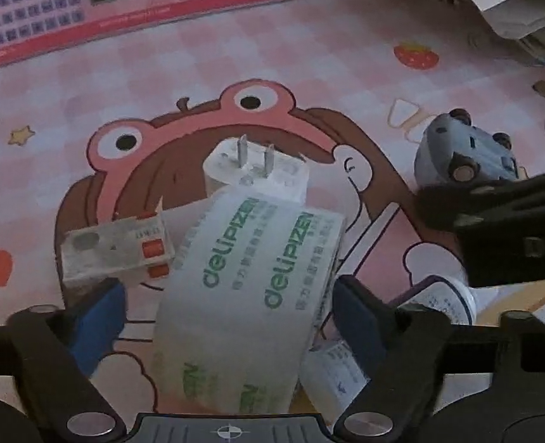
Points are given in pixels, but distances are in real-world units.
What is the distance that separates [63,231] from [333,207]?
0.15 m

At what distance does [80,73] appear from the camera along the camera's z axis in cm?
33.3

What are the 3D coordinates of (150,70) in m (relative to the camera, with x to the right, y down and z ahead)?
(-0.091, -0.113, 0.335)

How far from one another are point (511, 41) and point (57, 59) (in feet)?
1.31

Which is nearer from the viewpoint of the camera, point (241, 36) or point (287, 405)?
point (287, 405)

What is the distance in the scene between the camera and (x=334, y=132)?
29.2cm

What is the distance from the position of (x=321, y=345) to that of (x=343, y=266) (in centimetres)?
6.7

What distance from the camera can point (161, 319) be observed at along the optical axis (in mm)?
136

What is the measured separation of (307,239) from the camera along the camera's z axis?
143mm

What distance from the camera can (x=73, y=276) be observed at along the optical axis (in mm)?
208

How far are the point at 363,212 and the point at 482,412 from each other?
19.3 centimetres

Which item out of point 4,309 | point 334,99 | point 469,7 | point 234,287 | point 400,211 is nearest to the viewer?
point 234,287

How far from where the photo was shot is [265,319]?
0.13m

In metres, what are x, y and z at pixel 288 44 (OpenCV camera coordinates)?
(0.014, -0.139, 0.356)

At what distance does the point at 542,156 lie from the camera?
282mm

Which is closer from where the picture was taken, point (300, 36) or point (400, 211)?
point (400, 211)

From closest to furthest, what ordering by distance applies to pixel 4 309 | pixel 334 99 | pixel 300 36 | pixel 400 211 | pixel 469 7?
pixel 4 309 → pixel 400 211 → pixel 334 99 → pixel 300 36 → pixel 469 7

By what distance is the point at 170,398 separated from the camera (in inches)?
7.43

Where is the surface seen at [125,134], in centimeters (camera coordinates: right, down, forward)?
(-9.3, -5.5, 28.9)

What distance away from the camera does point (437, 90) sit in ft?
1.05

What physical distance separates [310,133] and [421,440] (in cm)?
24.6

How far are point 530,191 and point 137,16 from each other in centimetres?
34.8

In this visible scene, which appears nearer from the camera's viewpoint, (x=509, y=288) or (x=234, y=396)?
(x=234, y=396)
